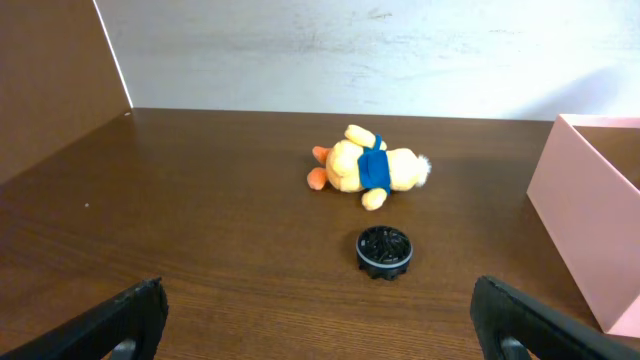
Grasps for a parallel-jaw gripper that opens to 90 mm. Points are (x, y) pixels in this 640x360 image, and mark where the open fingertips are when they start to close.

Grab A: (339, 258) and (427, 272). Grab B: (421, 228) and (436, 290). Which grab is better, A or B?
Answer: A

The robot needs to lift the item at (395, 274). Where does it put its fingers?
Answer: [[345, 252], [422, 262]]

